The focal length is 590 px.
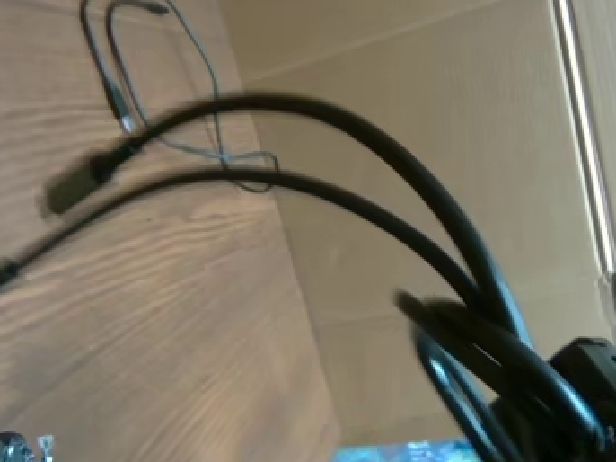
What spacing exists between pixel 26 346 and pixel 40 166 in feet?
0.449

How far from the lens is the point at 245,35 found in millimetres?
842

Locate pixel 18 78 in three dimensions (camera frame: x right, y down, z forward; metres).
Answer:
(-0.216, -0.114, 0.446)

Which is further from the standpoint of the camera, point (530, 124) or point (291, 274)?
point (291, 274)

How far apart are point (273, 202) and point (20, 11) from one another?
45.8cm

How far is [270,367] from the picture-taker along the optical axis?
74.0 centimetres

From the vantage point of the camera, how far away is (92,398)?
0.442 metres

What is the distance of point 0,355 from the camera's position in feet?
1.238

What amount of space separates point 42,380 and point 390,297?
553 millimetres

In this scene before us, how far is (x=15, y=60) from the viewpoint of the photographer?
0.447 m

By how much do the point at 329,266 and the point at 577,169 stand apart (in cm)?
36.7

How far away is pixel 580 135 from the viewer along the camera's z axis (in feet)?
2.431

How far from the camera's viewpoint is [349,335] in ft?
2.940

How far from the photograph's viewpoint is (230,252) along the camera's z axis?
27.81 inches

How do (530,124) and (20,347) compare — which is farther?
(530,124)

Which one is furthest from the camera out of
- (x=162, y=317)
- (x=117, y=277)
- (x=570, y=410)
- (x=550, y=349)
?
(x=550, y=349)

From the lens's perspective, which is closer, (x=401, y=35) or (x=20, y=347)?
(x=20, y=347)

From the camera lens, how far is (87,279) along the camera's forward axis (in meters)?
0.467

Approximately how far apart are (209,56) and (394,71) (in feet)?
0.802

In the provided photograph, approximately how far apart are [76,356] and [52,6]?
0.293m

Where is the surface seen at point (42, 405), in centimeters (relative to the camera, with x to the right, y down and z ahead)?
(-18.2, 12.0, 39.8)

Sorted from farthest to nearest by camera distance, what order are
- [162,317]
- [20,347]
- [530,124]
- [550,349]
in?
[550,349] → [530,124] → [162,317] → [20,347]

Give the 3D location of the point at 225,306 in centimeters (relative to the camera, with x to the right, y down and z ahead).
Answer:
(-9.3, 8.6, 66.3)
